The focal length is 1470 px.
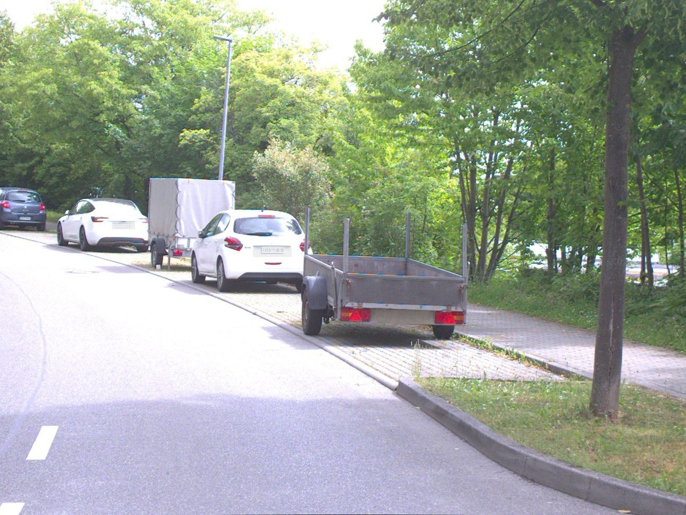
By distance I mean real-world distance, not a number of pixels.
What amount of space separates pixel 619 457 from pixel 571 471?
3.11ft

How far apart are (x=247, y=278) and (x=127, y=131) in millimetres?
23709

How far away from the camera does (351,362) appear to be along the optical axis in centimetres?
1565

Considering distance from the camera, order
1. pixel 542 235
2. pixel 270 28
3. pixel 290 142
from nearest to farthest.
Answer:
pixel 542 235 < pixel 290 142 < pixel 270 28

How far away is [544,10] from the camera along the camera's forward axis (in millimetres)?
10928

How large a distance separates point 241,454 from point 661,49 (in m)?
4.38

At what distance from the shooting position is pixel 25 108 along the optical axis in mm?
58609

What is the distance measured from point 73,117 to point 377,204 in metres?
21.4

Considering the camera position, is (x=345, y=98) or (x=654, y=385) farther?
(x=345, y=98)

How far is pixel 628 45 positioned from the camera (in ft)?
35.2

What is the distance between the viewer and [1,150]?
70.4 meters

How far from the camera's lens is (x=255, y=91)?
43.2 meters

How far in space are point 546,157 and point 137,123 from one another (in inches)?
1208

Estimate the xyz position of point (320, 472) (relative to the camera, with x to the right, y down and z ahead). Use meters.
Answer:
(-0.14, 1.31, 9.01)

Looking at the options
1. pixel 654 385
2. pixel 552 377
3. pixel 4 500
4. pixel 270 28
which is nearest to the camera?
pixel 4 500

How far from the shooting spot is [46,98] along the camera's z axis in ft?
182

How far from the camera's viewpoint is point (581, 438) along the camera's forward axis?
9.87m

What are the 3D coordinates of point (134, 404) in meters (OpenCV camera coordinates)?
(-1.73, 1.20, 12.18)

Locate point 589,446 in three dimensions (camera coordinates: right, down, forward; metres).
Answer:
(1.60, 1.21, 9.52)

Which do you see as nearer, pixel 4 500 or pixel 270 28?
pixel 4 500

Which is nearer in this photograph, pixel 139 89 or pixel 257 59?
pixel 257 59

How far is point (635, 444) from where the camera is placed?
9747 mm

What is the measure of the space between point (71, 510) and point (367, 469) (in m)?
2.10
